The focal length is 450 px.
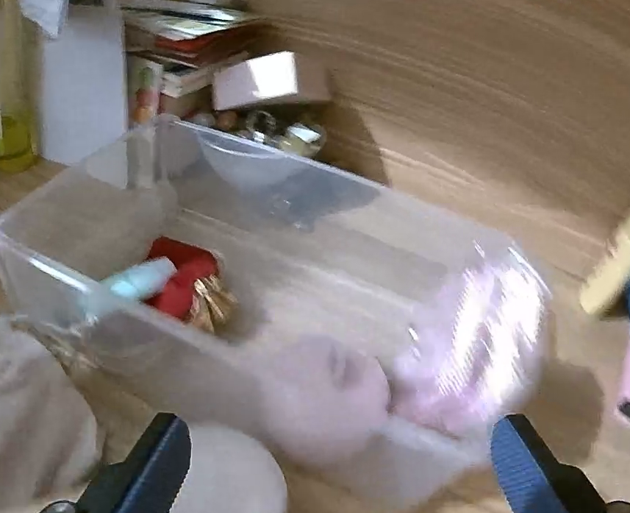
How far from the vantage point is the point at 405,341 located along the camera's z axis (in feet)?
0.925

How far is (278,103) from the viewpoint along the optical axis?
354 millimetres

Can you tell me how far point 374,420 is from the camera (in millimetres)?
153

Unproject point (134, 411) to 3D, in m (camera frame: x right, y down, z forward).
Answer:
(-0.095, 0.078, 0.213)

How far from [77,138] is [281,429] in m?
0.317

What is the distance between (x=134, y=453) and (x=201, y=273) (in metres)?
0.176

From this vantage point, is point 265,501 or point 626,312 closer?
point 265,501

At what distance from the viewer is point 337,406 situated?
0.156 m

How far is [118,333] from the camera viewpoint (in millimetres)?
188

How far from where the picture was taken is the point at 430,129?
366 mm

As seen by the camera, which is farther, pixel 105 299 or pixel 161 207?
pixel 161 207

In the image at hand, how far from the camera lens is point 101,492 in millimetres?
73

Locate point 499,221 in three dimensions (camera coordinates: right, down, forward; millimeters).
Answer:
(163, -33, 380)

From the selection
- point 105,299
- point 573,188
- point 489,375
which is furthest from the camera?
point 573,188

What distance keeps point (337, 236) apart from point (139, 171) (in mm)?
146

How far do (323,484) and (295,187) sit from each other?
0.608ft

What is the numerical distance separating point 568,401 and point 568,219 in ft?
0.543

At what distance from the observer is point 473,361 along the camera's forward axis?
0.151 m

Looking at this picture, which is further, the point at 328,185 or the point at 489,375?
the point at 328,185

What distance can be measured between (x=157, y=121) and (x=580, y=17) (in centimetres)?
31.7

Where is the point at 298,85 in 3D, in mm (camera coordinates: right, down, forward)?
(-13, -126, 321)

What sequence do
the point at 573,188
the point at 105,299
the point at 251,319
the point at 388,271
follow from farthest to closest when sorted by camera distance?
the point at 573,188 → the point at 388,271 → the point at 251,319 → the point at 105,299

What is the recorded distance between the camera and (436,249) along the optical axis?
0.933 ft
